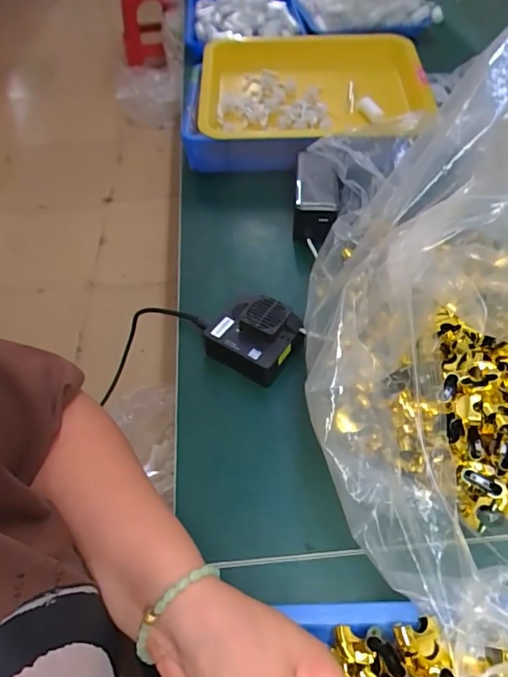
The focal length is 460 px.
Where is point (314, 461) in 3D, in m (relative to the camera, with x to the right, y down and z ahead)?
(0.053, 0.107, 0.396)

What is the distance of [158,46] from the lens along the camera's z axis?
244.8 cm

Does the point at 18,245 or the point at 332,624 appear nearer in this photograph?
the point at 332,624

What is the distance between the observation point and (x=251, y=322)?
1.427ft

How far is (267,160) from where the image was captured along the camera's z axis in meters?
0.648

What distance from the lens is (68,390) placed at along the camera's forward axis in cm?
34.7

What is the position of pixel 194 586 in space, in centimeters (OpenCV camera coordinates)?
(-3.3, 13.7, 25.2)

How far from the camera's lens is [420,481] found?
14.31 inches

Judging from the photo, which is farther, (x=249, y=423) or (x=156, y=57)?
(x=156, y=57)

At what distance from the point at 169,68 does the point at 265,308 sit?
89.74 inches

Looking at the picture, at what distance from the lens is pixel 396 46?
74.6 cm

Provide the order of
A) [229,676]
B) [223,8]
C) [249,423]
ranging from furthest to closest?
1. [223,8]
2. [249,423]
3. [229,676]

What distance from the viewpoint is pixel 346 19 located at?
0.945 m

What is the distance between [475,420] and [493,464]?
0.036 meters

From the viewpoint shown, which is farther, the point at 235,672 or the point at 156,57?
the point at 156,57

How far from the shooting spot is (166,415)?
91.7 centimetres

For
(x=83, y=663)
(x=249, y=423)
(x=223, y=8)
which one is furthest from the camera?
(x=223, y=8)

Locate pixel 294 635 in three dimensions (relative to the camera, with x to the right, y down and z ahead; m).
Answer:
(0.021, 0.158, 0.243)

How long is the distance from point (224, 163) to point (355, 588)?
22.03 inches

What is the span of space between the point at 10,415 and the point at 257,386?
213 millimetres

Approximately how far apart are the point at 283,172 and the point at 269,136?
0.052m

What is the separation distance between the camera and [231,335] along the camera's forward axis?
1.454 feet

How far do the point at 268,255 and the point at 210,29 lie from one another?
2.467ft
